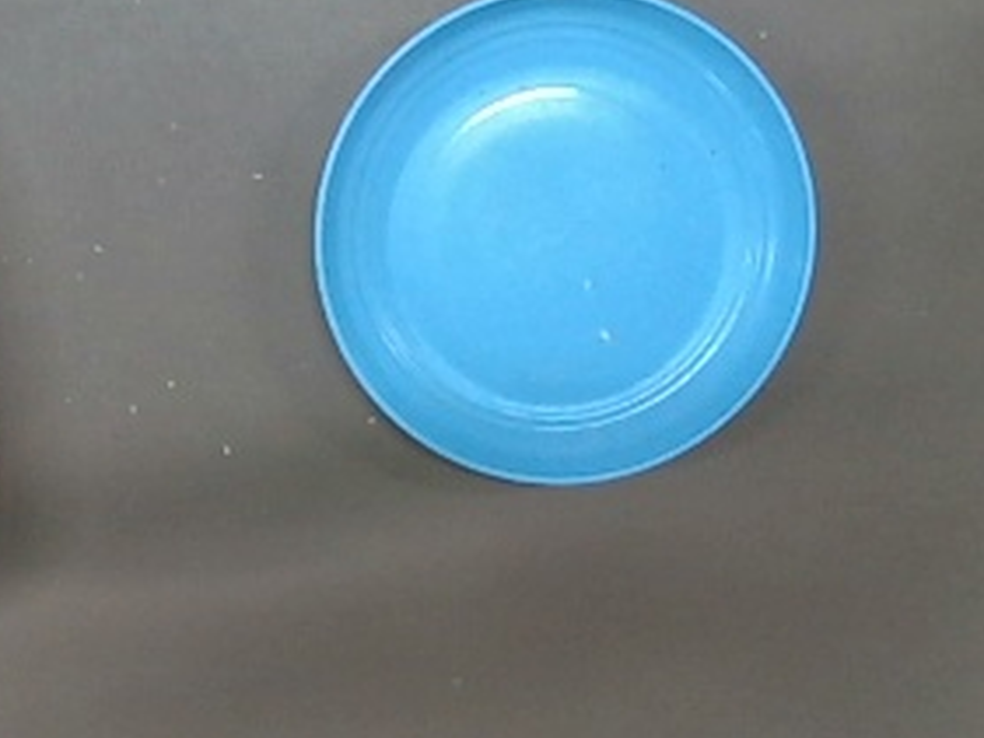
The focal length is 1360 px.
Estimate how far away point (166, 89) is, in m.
0.551
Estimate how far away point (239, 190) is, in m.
0.558
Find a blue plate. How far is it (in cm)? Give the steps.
Pixel: (569, 187)
Edges: (316, 232), (814, 232)
Size in the image = 814 - 316 = 498 px
Real size ~ 19.9 cm
Distance from the camera = focal length * real size / size in the image = 1360 * 19.9 / 498 = 54.3 cm
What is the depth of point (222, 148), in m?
0.555
